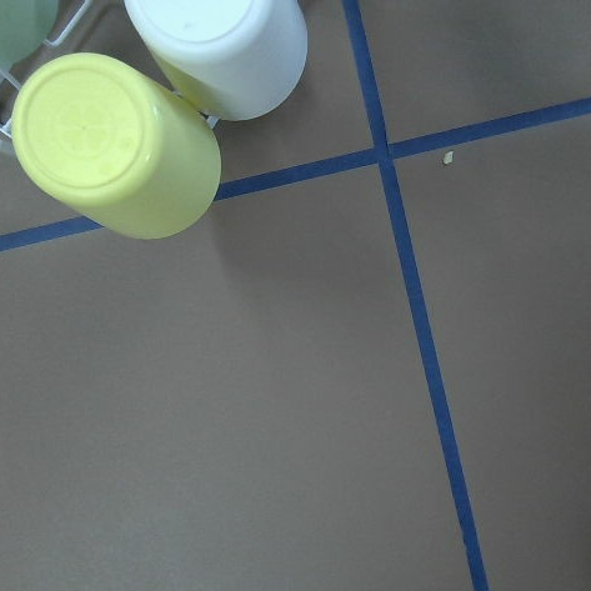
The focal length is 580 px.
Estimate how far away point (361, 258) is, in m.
0.38
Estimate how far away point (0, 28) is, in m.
0.27
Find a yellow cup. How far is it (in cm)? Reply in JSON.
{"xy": [115, 146], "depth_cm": 21.5}
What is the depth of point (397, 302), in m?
0.38
